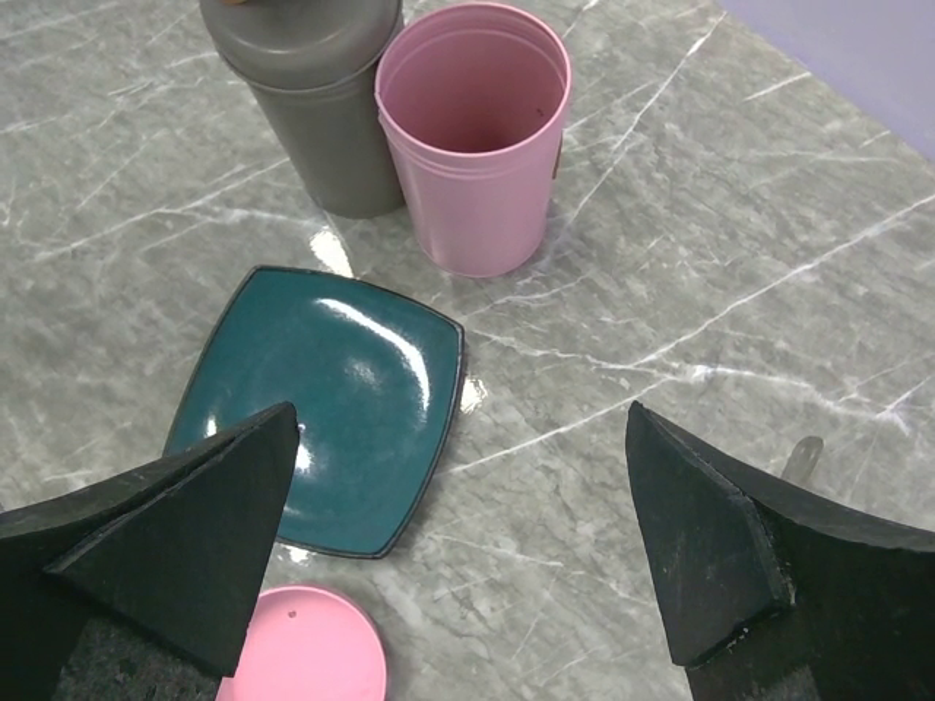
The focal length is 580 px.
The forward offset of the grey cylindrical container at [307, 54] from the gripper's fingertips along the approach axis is 233 mm.
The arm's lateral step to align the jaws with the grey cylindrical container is 88 mm left.
